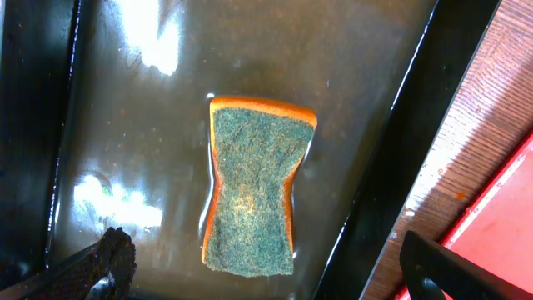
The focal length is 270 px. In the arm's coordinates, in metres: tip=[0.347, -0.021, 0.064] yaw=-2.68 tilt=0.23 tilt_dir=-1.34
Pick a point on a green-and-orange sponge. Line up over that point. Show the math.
Green-and-orange sponge: pixel (253, 196)
Spot straight below the gripper: (261, 196)
Gap right in the picture ≈ -0.004 m
Gap up in the picture ≈ 0.000 m
Picture right, in the arm's axes = (cos(yaw), sin(yaw)) = (cos(-2.68), sin(-2.68)) = (-0.895, -0.445)
Picture up, in the arm's axes = (-sin(yaw), cos(yaw)) = (0.445, -0.895)
Move = gap right · picture right + gap up · picture up = -0.004 · (-0.895, -0.445) + 0.000 · (0.445, -0.895) = (0.004, 0.002) m
New position = tip + move = (0.347, -0.021) + (0.004, 0.002) = (0.351, -0.019) m
Distance to move = √(0.004² + 0.002²) = 0.004 m
Lined up before moving (within 0.02 m)? 0.004 < 0.02, so yes
